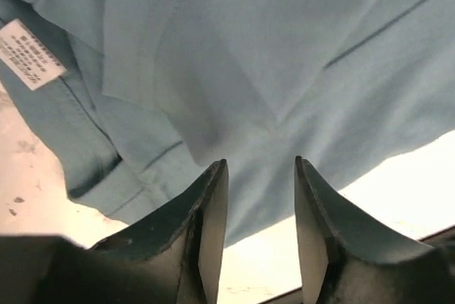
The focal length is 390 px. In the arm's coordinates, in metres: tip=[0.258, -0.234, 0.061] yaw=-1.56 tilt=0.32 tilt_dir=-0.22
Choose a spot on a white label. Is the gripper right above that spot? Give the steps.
White label: at (14, 43)
Where the gripper would land: (255, 131)
Gap right in the picture ≈ -0.091 m
Gap up in the picture ≈ 0.043 m
Picture right, in the arm's axes = (cos(yaw), sin(yaw)) = (cos(-1.56), sin(-1.56)) = (0.011, -1.000)
Picture up, in the arm's axes = (-sin(yaw), cos(yaw)) = (1.000, 0.011)
Move = gap right × picture right + gap up × picture up = -0.091 × (0.011, -1.000) + 0.043 × (1.000, 0.011) = (0.042, 0.091) m
New position = tip + move = (0.258, -0.234) + (0.042, 0.091) = (0.300, -0.143) m
Distance to move = √(0.042² + 0.091²) = 0.100 m
Lined up (within 0.02 m)? 0.100 ≥ 0.02, so no
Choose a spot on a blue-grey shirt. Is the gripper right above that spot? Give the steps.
Blue-grey shirt: at (256, 24)
Where the gripper would land: (255, 131)
Gap right in the picture ≈ 0.001 m
Gap up in the picture ≈ 0.046 m
Picture right, in the arm's axes = (cos(yaw), sin(yaw)) = (cos(-1.56), sin(-1.56)) = (0.011, -1.000)
Picture up, in the arm's axes = (-sin(yaw), cos(yaw)) = (1.000, 0.011)
Move = gap right × picture right + gap up × picture up = 0.001 × (0.011, -1.000) + 0.046 × (1.000, 0.011) = (0.046, 0.000) m
New position = tip + move = (0.258, -0.234) + (0.046, 0.000) = (0.304, -0.234) m
Distance to move = √(0.046² + 0.000²) = 0.046 m
Lined up (within 0.02 m)? 0.046 ≥ 0.02, so no
